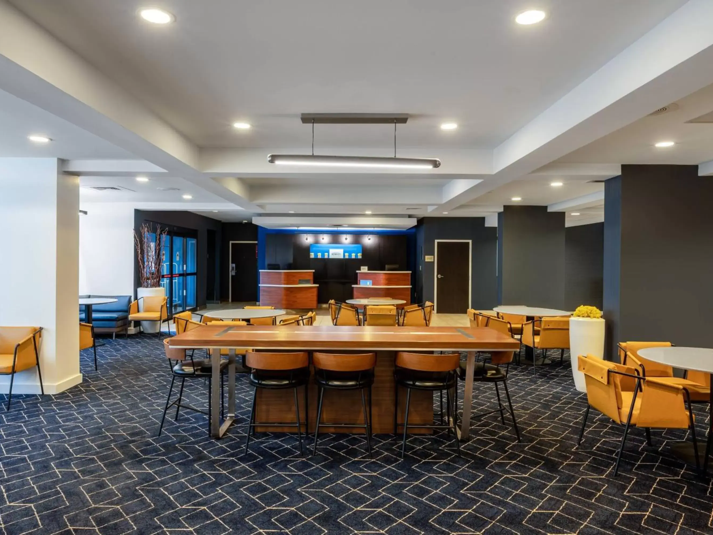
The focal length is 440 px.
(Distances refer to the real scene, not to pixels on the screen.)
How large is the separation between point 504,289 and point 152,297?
7883 millimetres

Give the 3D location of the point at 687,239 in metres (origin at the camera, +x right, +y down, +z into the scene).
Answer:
(4.34, -0.36, 5.94)

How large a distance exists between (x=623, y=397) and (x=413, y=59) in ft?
11.1

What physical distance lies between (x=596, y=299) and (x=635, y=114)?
13.6m

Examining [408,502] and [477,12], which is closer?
[477,12]

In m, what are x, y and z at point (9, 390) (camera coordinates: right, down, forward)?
(-4.10, 1.45, 5.03)

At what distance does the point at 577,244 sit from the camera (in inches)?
607

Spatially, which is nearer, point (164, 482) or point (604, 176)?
point (164, 482)

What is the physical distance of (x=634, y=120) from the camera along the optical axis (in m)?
3.44

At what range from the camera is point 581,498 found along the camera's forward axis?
3144 mm

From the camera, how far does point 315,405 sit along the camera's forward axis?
4.26m

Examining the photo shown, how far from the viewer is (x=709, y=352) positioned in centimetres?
399

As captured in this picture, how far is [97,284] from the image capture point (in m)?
9.83

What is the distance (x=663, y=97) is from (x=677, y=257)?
3.84 m

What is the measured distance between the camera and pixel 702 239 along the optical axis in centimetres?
593

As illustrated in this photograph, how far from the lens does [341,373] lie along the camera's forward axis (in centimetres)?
395

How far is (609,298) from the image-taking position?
6176 mm

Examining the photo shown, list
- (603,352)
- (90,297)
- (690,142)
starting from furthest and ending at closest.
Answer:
1. (90,297)
2. (603,352)
3. (690,142)

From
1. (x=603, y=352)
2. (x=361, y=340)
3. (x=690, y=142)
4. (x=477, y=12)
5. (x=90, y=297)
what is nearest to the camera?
(x=477, y=12)

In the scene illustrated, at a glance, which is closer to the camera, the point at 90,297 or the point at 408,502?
the point at 408,502

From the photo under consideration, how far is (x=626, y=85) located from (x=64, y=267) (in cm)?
621

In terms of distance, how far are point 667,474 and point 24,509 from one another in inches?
184

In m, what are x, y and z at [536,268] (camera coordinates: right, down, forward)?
(4.03, 0.03, 10.05)
